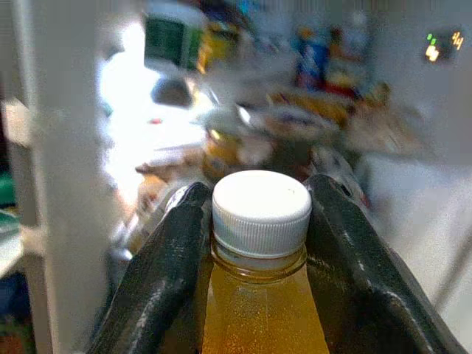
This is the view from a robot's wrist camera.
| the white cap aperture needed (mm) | 25 |
